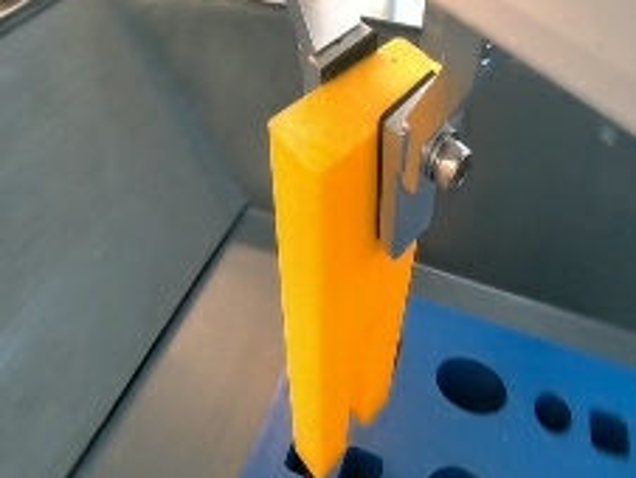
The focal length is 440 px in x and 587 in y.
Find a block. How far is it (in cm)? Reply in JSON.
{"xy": [344, 296], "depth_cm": 15.4}
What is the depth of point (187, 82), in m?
0.424
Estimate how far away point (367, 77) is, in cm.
12.9
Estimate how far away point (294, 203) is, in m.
0.127
